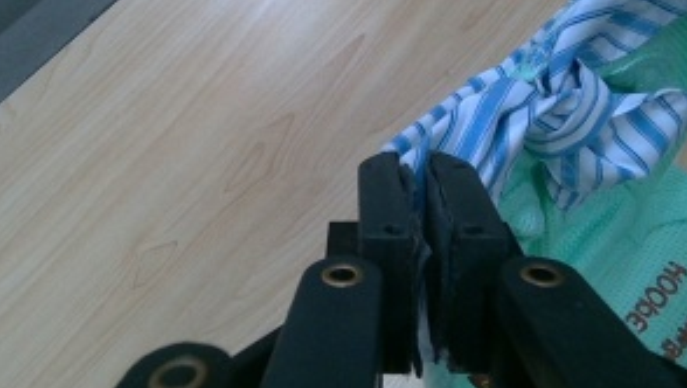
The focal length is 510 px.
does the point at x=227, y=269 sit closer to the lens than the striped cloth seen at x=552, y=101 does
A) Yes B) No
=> B
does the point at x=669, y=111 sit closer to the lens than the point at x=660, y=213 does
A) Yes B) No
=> A
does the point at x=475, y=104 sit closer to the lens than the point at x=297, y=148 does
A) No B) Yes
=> B
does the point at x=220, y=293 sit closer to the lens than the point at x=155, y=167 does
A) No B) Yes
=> B
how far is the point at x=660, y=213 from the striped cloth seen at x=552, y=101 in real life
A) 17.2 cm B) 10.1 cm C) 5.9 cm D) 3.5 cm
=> A
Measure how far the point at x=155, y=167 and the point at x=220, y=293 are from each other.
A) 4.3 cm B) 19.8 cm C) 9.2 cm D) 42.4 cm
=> C
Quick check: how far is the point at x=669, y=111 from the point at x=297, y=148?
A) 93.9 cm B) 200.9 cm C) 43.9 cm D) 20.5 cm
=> D
